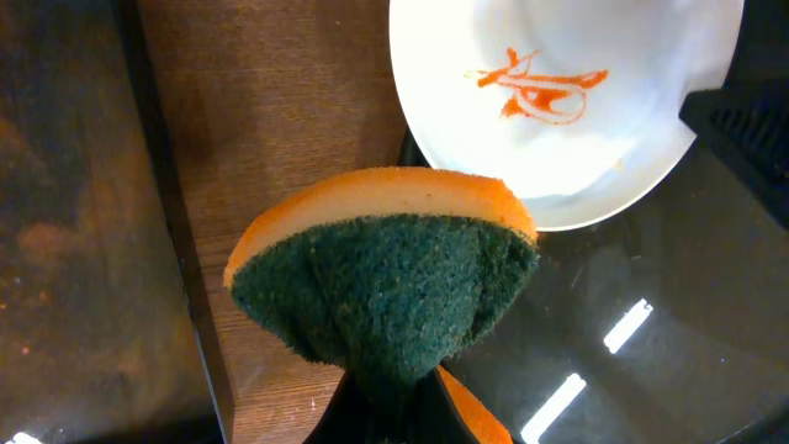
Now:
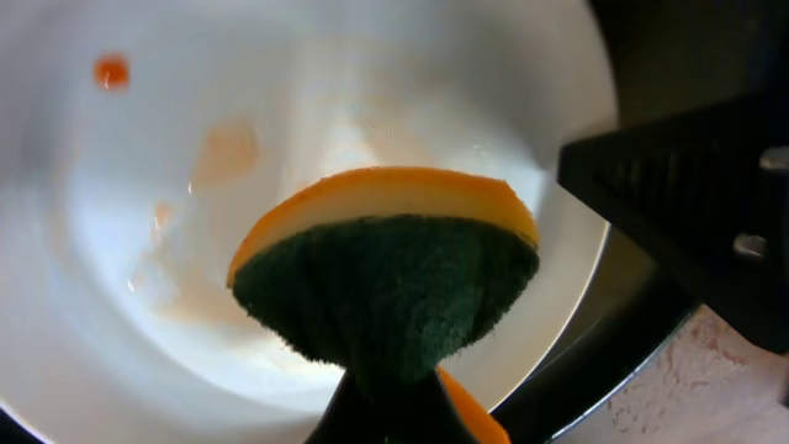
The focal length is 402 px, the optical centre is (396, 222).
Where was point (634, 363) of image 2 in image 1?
out of view
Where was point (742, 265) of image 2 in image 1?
out of view
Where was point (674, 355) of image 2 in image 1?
out of view
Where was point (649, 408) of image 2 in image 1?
out of view
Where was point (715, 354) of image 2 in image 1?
out of view
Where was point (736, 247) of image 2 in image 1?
out of view
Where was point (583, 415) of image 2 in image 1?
out of view
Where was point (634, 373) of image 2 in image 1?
out of view
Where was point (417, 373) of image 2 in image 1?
on the gripper
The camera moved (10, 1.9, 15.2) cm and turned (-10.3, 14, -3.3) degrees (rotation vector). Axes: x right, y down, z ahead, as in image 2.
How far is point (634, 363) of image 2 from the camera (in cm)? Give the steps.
In image 1: out of view, so can't triangulate
Depth by eye ≈ 19.9 cm
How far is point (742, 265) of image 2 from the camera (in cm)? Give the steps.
In image 1: out of view, so can't triangulate
Depth by eye ≈ 10.2 cm
